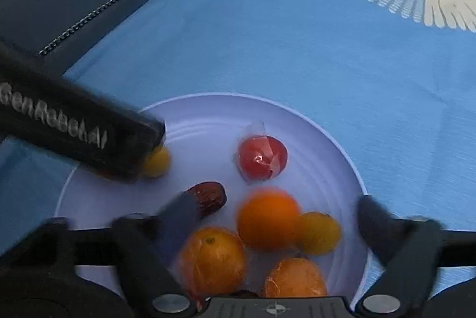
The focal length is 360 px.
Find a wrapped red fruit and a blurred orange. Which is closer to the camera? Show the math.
Wrapped red fruit: pixel (262, 159), depth: about 23.0 cm
Blurred orange: pixel (269, 219), depth: about 19.1 cm
Comparison: 19.1 < 23.0
Closer: blurred orange
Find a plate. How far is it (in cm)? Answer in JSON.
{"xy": [328, 137], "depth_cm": 23.8}
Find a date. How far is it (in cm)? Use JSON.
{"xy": [209, 196], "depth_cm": 21.8}
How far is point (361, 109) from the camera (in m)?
0.293
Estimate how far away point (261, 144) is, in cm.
23.4
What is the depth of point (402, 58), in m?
0.335
